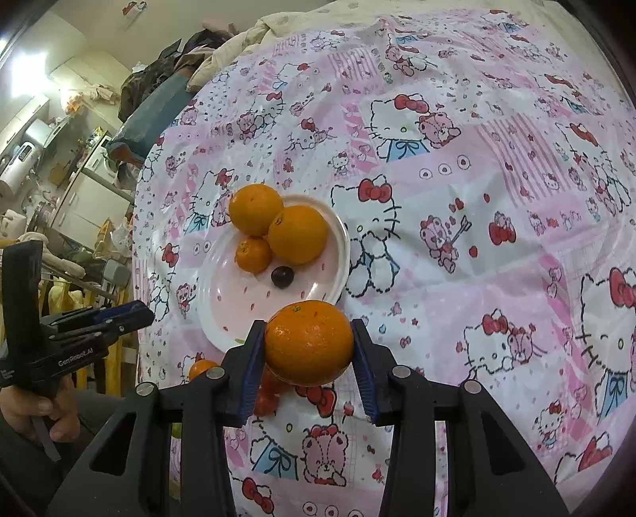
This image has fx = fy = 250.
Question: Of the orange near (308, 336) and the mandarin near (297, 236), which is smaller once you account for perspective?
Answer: the orange

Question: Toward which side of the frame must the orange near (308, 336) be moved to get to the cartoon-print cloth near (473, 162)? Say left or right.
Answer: right

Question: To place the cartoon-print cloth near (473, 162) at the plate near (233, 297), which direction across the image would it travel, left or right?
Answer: left

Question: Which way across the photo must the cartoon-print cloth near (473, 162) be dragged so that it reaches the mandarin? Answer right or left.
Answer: left

